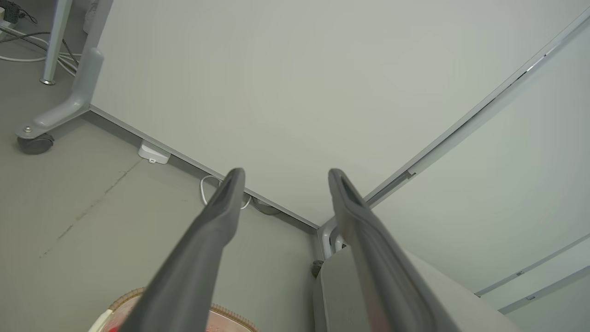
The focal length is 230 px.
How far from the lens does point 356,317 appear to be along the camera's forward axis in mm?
521

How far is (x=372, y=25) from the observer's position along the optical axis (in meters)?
0.560

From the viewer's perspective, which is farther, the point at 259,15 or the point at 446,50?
the point at 446,50

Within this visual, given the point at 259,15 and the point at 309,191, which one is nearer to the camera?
the point at 259,15

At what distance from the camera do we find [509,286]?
3.872 feet

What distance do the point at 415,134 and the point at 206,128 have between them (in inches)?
26.37

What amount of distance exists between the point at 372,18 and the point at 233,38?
0.351m

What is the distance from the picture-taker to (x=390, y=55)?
60.1cm

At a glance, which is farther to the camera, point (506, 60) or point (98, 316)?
point (506, 60)

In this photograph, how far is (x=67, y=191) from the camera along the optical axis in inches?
20.18

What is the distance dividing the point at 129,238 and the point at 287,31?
0.643 m

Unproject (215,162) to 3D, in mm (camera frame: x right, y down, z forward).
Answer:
(-269, 11, 763)

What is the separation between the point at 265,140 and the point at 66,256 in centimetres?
54.0

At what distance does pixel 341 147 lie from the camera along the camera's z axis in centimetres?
75.1

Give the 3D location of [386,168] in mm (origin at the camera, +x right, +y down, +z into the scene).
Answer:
(328, 31, 806)

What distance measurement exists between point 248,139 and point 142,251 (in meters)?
0.408

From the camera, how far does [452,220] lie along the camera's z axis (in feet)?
3.141

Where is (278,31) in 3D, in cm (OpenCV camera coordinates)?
(-4.3, -32.2, 56.1)

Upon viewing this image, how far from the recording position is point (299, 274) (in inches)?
31.69

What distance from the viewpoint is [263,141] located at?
0.727 m

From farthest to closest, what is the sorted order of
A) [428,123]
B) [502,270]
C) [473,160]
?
[502,270] > [473,160] > [428,123]

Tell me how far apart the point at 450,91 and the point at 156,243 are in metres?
0.923

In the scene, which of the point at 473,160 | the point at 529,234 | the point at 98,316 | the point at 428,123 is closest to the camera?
the point at 98,316
